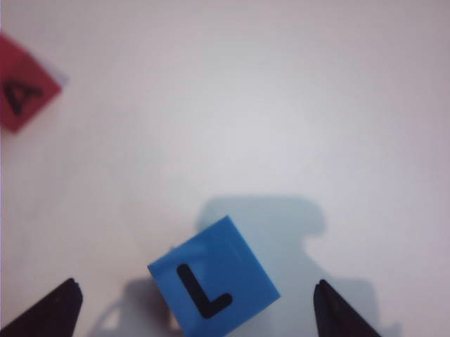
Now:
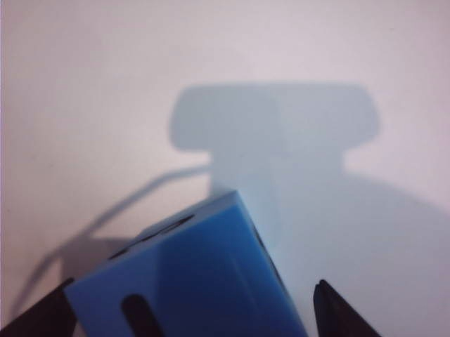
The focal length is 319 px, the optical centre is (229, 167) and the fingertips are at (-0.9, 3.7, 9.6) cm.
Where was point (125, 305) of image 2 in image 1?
[179, 271]
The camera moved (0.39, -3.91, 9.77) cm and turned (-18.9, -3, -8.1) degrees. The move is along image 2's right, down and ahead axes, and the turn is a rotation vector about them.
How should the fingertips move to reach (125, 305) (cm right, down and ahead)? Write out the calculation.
Same point in image 1: (179, 271)
Lens distortion: small
Without the rotation = (179, 271) rotated by (18.9, 3, 8.1) degrees = (192, 156)
Shift in y = 156 - 305 = -149 px
Pixels from centre = 156 - 167 = -11 px
Depth = (focal length × move down - pixels from centre × move ahead) / shift = (319 × (-3.91) - (-11) × 9.77) / (-149) = (-1247.29 - (-107.47)) / (-149) = -1139.82 / (-149) = 7.6 cm
Right of the camera = (x - centre x) × depth / focal length = (125 - 229) × 7.6 / 319 = -2.5 cm
Down from the camera = (y - centre y) × depth / focal length = (305 - 167) × 7.6 / 319 = 3.3 cm
From the fingertips = (right, down, depth) - fingertips = (-2.5, 3.3, 7.6) - (-0.9, 3.7, 9.6) = (-1.6, -0.4, -2.0) cm
If I closed now, would that point be between the fingertips? maybe
